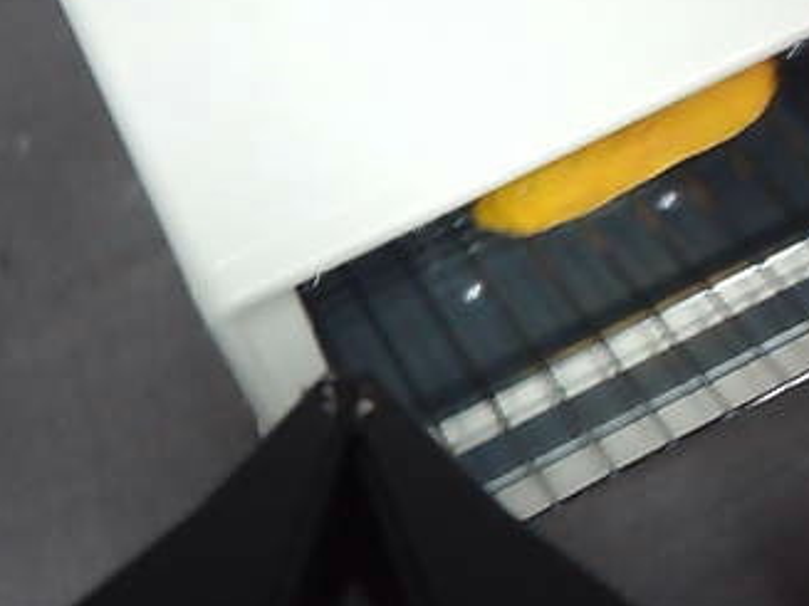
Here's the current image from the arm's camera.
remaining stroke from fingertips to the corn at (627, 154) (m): 0.25
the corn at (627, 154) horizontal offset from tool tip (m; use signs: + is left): -0.09
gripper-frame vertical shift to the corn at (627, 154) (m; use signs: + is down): 0.05
